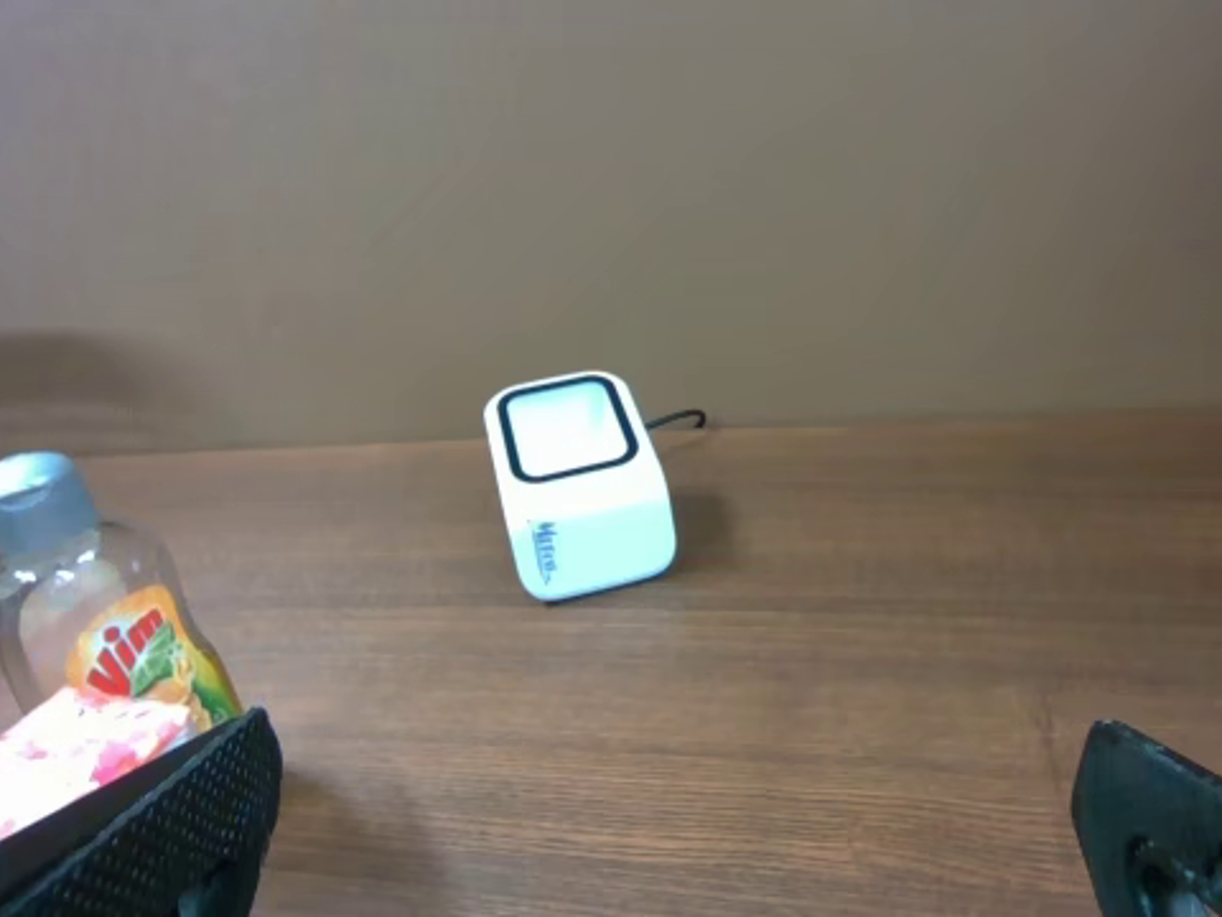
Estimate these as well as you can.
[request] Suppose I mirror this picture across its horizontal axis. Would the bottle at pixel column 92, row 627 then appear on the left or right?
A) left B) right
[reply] A
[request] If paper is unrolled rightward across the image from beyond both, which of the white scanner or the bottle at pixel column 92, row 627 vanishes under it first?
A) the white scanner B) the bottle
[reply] B
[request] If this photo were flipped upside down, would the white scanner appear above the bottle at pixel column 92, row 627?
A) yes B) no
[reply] B
